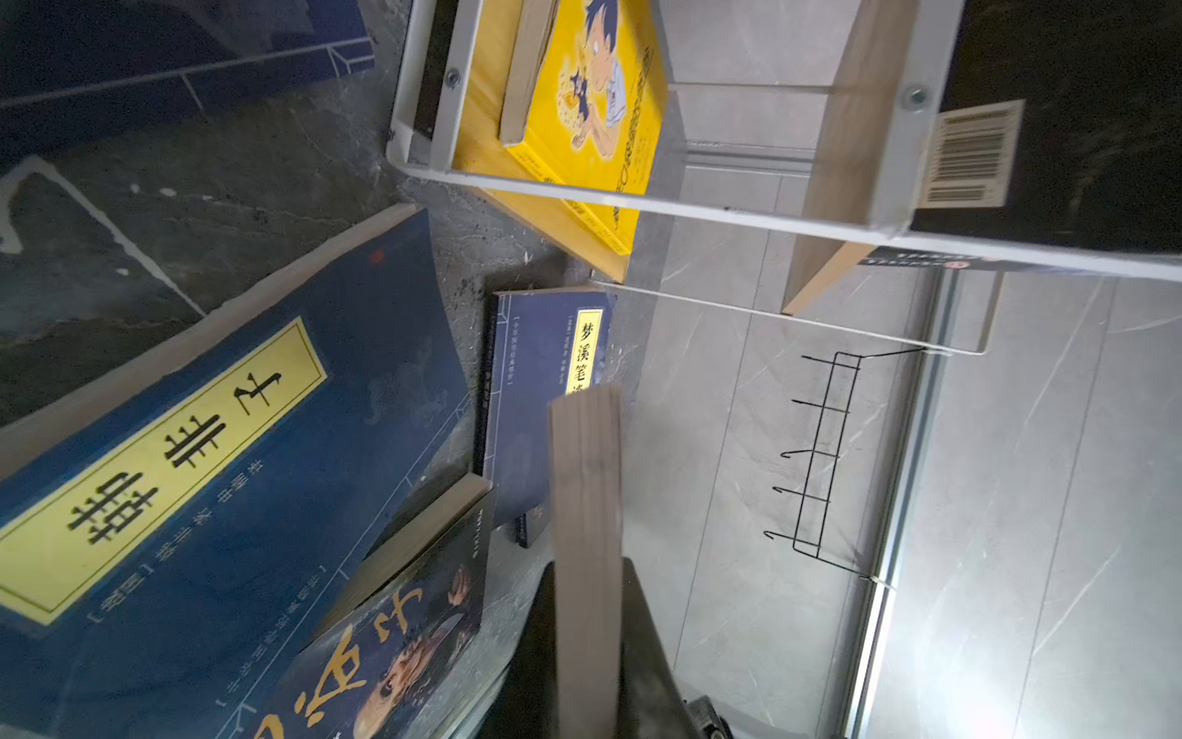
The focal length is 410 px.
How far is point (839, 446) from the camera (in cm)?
74.1
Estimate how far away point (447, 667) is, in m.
0.309
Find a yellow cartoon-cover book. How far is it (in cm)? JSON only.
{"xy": [597, 106], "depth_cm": 26.6}
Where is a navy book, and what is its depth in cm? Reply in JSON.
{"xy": [354, 688], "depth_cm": 22.0}
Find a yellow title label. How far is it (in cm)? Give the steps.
Position in the image: (170, 452)
Opposite edges: (130, 437), (184, 502)
Size in pixels = √((184 - 130)² + (502 - 437)²) = 85 px
True size ≈ 2.6 cm
Depth = focal length · true size / size in pixels = 410 · 2.6 / 85 = 12.5 cm
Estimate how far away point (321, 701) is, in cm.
20.1
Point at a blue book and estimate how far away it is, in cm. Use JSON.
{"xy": [203, 488], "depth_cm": 13.5}
